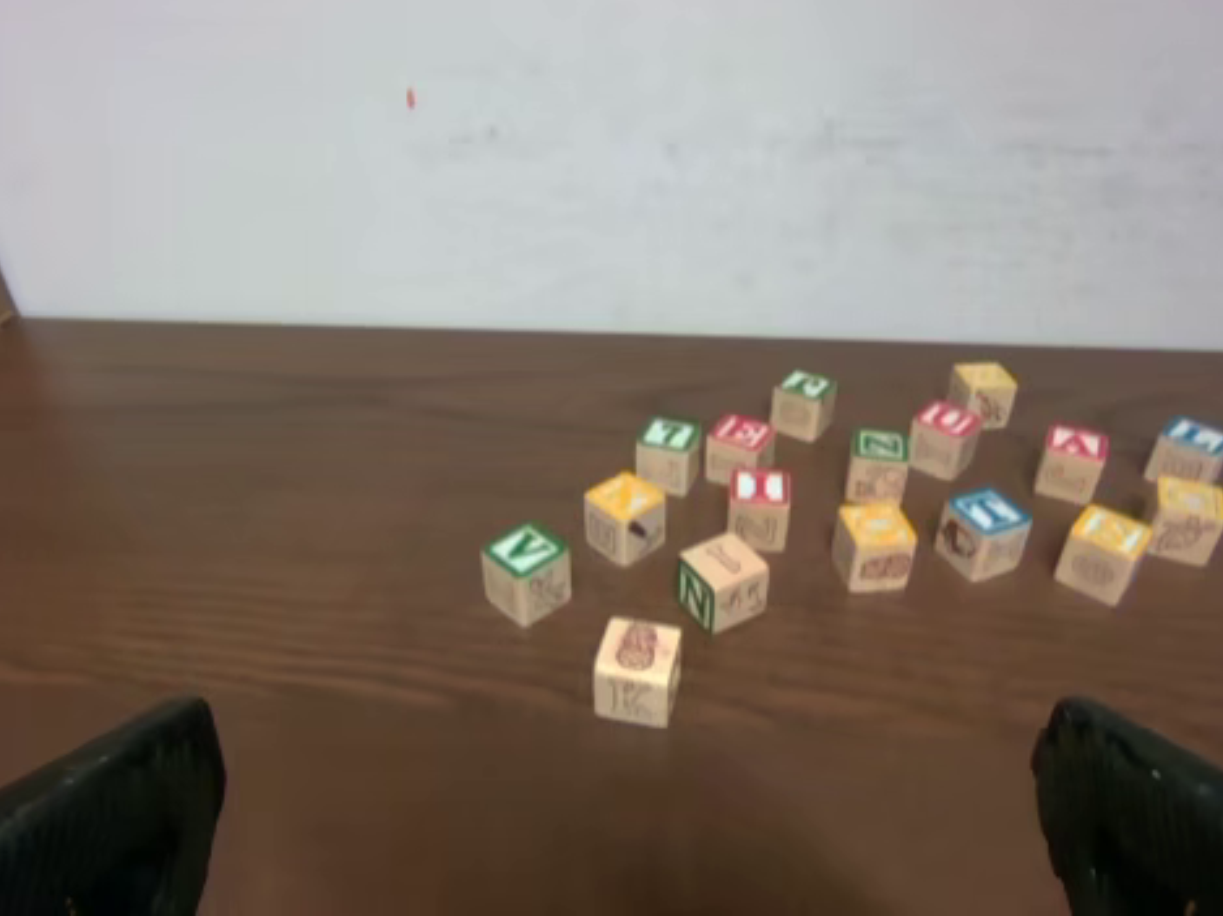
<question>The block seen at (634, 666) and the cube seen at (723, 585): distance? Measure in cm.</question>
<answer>6.0 centimeters</answer>
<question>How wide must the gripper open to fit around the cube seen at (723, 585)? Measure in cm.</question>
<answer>4.4 centimeters</answer>
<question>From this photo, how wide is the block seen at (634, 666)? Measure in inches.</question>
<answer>1.3 inches</answer>
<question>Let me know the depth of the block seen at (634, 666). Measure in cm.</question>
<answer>33.1 centimeters</answer>
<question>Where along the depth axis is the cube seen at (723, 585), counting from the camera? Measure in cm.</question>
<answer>36.9 centimeters</answer>
